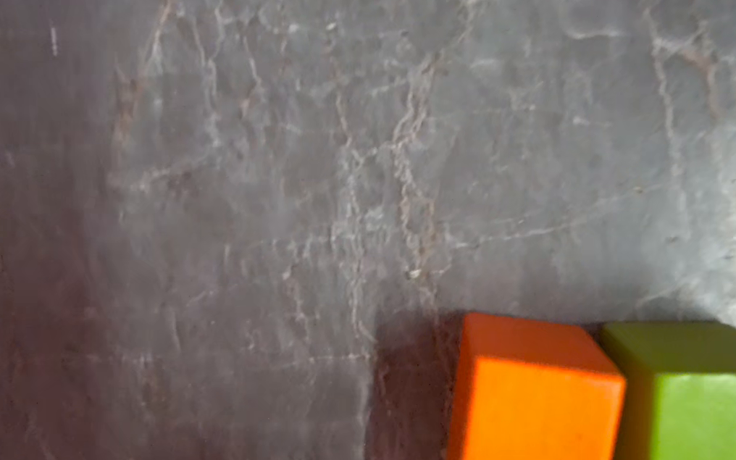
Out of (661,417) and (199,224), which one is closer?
(661,417)

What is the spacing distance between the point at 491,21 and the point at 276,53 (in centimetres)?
5.2

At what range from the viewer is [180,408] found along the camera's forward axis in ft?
0.46

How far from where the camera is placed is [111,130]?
130 millimetres

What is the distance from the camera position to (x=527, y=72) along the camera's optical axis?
11.4 centimetres

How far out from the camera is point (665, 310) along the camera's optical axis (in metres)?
0.12

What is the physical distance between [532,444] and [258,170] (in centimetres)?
8.7

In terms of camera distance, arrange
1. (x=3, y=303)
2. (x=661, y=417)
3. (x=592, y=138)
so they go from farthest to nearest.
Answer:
(x=3, y=303) → (x=592, y=138) → (x=661, y=417)

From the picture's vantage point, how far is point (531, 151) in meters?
0.12

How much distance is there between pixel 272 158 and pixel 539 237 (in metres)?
0.07

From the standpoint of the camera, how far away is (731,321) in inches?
4.55

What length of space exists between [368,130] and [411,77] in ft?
0.05

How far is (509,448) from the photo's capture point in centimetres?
9.6

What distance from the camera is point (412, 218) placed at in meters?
0.12

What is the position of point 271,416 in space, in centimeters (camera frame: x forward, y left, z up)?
(13.5, 2.7, -4.9)

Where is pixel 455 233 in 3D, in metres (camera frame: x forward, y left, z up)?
(0.122, -0.022, -0.001)

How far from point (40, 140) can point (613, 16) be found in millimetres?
146

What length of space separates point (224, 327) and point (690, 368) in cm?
11.0

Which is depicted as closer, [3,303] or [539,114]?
[539,114]

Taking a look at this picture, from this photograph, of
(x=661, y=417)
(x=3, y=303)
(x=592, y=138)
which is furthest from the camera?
(x=3, y=303)

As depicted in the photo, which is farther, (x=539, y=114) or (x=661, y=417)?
(x=539, y=114)

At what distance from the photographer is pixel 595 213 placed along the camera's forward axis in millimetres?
117

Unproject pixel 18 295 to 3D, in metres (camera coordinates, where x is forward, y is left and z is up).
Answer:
(0.140, 0.099, -0.018)
